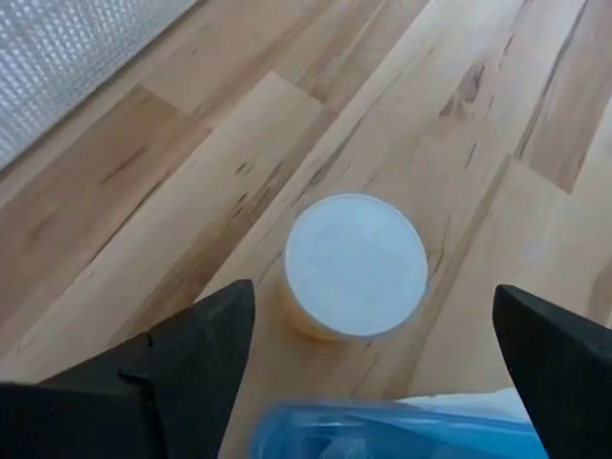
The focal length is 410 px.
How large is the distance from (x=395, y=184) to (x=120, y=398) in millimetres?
177

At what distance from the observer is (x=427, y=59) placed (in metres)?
0.241

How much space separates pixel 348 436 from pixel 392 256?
0.059m

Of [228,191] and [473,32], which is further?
[473,32]

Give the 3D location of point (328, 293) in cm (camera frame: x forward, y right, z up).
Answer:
(12.0, 0.7, -1.9)

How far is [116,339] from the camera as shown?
17.1 centimetres

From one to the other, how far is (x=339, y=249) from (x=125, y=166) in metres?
0.121

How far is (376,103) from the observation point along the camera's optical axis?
22.5 cm

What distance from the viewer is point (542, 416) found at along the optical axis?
0.267 ft

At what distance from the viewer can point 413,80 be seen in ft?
0.768

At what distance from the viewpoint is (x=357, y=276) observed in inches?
4.83

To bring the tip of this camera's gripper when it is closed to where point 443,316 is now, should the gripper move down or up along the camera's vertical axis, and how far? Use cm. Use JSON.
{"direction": "down", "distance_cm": 2.2}

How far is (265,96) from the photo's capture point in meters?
0.217

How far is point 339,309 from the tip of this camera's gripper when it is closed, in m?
0.015

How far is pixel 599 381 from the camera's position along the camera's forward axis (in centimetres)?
6.5

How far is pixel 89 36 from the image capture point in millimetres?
176

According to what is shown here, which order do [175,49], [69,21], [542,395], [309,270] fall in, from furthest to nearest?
[175,49] > [69,21] > [309,270] > [542,395]

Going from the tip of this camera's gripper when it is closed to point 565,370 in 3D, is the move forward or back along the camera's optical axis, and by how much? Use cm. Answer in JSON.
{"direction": "back", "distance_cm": 3.4}

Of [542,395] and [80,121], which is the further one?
[80,121]

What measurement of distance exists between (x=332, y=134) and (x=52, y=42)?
122 millimetres

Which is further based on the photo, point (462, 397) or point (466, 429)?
point (462, 397)

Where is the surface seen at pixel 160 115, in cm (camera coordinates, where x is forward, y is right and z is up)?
(20.5, -7.0, 5.5)

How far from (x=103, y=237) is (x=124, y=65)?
8.9 cm

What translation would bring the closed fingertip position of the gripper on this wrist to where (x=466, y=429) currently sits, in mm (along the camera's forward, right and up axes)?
(27, 34, -48)

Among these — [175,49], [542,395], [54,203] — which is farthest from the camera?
[175,49]

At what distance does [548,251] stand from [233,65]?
0.194 metres

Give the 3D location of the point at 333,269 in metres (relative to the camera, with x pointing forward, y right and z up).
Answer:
(0.122, 0.008, -0.012)
